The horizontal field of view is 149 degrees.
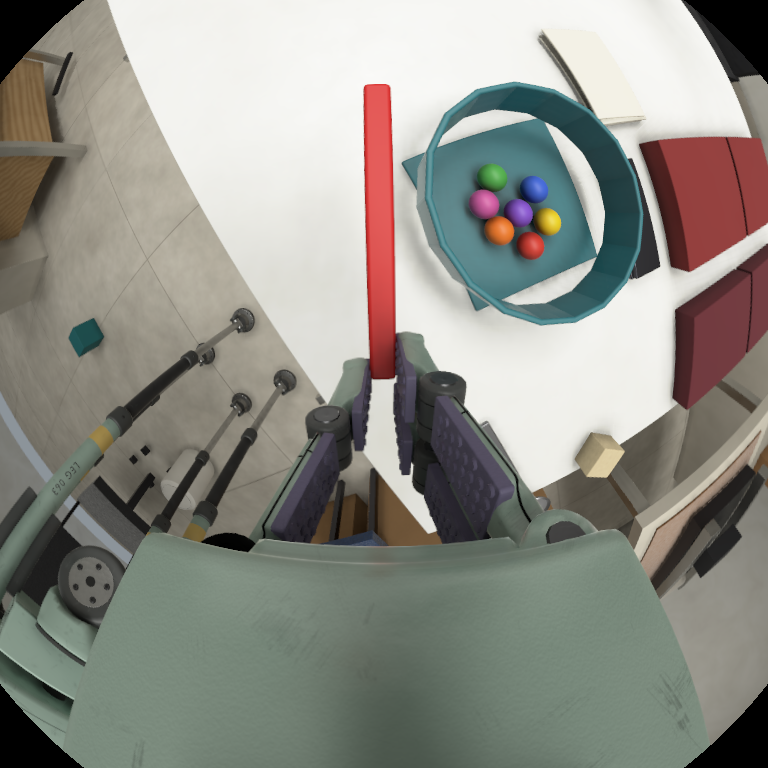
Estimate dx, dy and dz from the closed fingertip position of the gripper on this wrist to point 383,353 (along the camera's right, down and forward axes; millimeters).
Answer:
(0, -17, -1)

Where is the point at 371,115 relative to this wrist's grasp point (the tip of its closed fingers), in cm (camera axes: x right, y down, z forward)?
(-0.5, -11.5, -4.4)

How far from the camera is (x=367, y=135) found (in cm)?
9.1

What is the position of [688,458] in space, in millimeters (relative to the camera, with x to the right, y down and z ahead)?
(2390, 585, 1356)

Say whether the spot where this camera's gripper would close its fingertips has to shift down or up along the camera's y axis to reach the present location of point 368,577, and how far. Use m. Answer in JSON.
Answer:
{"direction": "down", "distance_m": 0.022}

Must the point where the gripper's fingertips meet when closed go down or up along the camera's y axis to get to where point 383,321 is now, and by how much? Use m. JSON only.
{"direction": "up", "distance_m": 0.030}

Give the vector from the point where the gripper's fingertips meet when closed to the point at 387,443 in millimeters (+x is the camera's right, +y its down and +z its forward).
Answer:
(5, 65, 204)

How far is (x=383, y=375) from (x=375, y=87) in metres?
0.134

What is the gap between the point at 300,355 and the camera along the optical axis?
0.284 metres

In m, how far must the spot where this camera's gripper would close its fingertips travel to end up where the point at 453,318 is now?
0.166

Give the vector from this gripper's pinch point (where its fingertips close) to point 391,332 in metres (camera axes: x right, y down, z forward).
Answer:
(0.004, -0.026, -0.005)

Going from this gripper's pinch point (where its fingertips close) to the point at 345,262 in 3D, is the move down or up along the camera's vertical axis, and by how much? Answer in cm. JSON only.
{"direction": "up", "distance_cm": 11.1}

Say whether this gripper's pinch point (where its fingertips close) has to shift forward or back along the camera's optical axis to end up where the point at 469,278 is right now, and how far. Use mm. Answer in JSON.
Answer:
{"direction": "forward", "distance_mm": 47}

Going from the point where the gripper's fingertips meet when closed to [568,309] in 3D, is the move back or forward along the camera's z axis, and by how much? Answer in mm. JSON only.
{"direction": "forward", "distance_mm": 70}

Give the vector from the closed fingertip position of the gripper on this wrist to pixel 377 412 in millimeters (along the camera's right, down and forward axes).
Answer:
(-7, 27, 184)

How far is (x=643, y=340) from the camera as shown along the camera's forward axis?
10.70 inches

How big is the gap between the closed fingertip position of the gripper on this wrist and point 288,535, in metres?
0.082

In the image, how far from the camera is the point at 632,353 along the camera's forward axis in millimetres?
281
